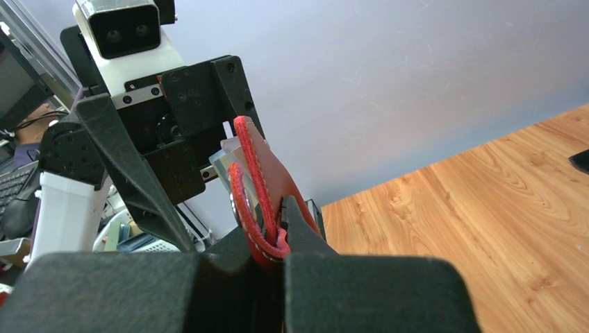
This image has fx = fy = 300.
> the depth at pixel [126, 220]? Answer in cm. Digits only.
96.5
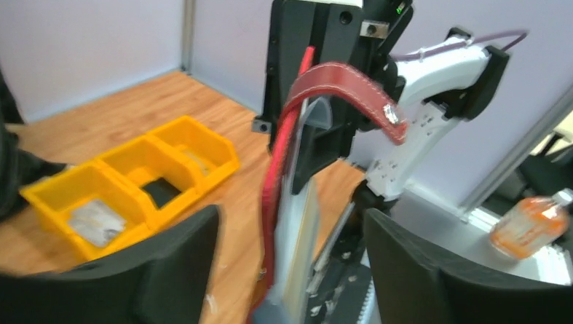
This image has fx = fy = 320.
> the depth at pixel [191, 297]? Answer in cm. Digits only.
10.9
